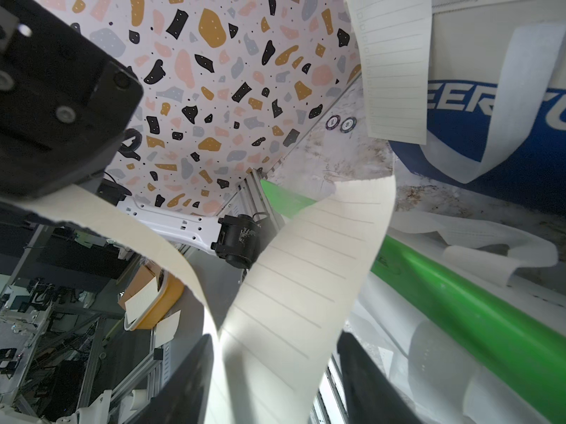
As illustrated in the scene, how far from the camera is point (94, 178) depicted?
0.377ft

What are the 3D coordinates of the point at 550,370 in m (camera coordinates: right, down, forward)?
(0.075, 0.041, 0.069)

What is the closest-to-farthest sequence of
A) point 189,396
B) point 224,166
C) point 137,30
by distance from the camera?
point 189,396, point 137,30, point 224,166

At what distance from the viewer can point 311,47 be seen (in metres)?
0.601

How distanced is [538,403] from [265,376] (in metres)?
0.087

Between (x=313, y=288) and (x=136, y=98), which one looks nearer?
(x=313, y=288)

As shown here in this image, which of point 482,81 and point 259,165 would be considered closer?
point 482,81

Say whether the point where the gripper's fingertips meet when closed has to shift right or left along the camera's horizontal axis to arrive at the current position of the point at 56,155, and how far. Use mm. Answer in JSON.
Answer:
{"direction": "left", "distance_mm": 81}

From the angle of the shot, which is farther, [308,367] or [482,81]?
[482,81]

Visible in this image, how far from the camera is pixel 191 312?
2.179 ft

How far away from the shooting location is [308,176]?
22.54 inches

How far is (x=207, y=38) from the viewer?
1.731 feet

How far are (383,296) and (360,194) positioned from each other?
0.206 ft

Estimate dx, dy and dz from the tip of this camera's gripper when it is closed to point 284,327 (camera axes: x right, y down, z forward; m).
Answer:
(0.002, -0.009, -0.003)

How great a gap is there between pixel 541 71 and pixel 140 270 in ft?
3.018

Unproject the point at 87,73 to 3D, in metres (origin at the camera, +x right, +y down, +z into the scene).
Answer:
(-0.102, -0.067, 0.121)

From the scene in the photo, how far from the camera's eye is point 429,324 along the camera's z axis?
11.1 cm

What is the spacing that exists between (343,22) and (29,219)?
0.713 m

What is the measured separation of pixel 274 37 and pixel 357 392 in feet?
2.164

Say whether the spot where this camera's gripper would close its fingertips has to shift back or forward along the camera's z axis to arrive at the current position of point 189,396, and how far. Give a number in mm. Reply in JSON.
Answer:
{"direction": "back", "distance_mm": 26}

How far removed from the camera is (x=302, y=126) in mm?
721

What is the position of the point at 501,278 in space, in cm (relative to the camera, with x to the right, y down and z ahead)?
(9.1, 2.6, 10.2)

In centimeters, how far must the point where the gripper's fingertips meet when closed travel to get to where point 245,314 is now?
1.8

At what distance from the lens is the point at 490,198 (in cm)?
31.9

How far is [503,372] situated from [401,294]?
0.043 m

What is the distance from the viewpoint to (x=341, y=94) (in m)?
0.638

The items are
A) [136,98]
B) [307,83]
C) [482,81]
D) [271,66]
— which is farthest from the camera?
[307,83]
